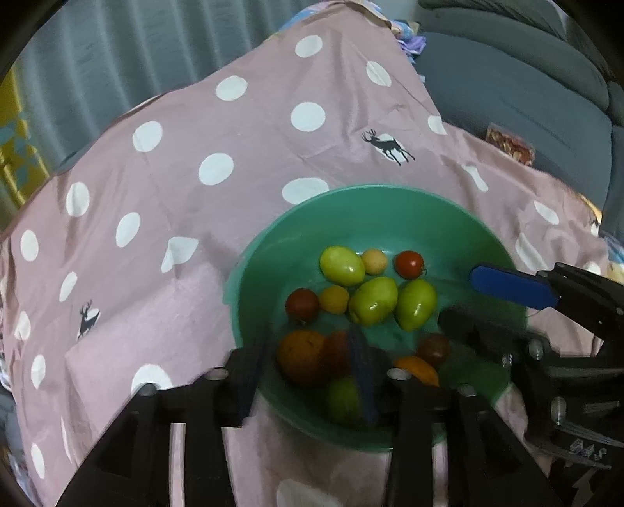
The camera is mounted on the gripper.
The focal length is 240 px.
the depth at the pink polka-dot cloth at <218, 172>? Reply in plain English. About 38.7 cm from the camera.
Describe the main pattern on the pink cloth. white polka dots
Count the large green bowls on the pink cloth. There is one green bowl.
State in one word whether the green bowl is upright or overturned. upright
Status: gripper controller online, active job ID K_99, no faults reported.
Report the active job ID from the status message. K_99
